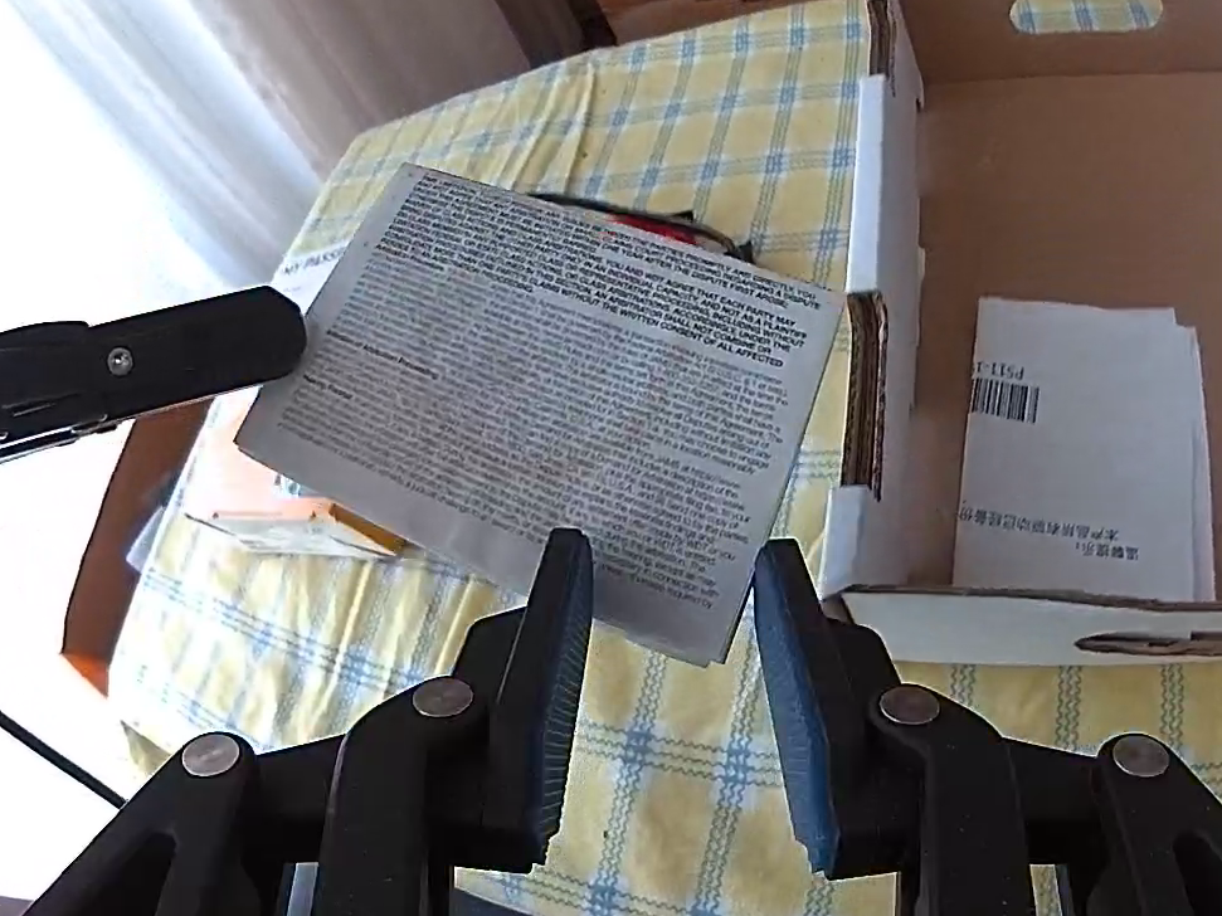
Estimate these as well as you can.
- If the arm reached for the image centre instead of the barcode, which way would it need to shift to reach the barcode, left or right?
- Right.
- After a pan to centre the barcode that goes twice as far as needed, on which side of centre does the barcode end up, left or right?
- Left.
